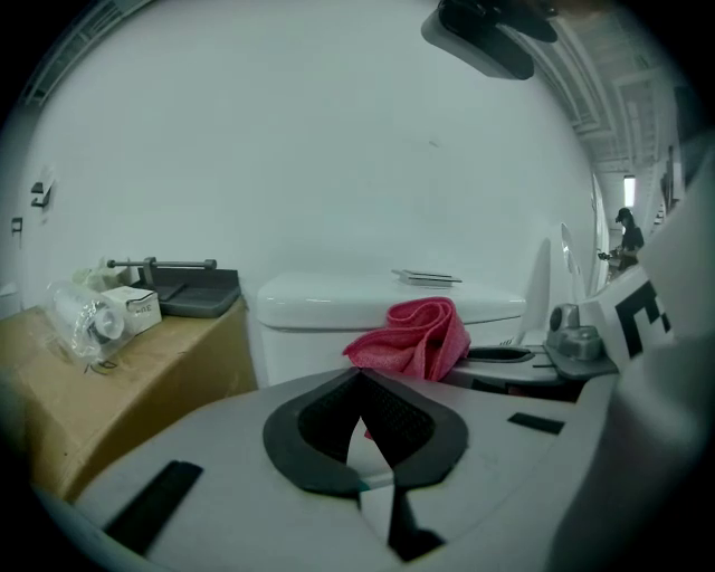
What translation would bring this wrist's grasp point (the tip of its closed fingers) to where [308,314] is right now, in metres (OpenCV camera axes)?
(-0.046, -0.030, 0.016)

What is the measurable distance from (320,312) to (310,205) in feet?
0.830

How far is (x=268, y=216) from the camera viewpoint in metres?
0.287

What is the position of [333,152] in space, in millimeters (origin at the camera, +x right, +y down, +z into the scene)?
(-51, -266, 287)

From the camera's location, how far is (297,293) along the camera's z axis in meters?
0.129

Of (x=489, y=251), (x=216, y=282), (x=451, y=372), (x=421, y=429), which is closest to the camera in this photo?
(x=421, y=429)

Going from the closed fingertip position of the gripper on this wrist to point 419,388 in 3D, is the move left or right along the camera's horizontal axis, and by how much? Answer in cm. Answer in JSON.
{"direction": "right", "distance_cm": 2.4}

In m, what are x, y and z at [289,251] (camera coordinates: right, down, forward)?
(-0.132, -0.063, 0.308)

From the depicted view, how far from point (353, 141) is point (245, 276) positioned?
354 millimetres

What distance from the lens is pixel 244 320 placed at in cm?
29.3

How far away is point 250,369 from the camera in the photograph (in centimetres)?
31.2

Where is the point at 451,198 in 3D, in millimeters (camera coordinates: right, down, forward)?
(228, -212, 358)

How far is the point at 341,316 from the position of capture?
13.2cm

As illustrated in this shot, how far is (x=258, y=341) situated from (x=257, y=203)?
0.283 metres

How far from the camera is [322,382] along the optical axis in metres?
0.084

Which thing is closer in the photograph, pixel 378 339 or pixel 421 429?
pixel 421 429

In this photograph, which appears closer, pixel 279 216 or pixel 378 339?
pixel 378 339

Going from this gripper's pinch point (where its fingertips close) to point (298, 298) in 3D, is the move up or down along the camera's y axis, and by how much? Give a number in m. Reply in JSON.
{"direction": "up", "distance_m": 0.042}

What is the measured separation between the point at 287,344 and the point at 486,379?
14.1 centimetres

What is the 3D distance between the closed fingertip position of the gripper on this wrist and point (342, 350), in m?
0.037

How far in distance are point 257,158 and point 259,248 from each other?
184mm

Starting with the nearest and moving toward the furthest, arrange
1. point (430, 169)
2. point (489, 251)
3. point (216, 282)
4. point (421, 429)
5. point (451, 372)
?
point (421, 429) → point (451, 372) → point (216, 282) → point (430, 169) → point (489, 251)

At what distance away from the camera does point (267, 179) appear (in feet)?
0.892

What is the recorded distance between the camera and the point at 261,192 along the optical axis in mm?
275

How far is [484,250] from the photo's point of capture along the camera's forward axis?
0.406 metres

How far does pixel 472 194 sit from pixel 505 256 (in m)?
0.231

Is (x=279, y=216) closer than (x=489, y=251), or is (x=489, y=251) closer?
(x=279, y=216)
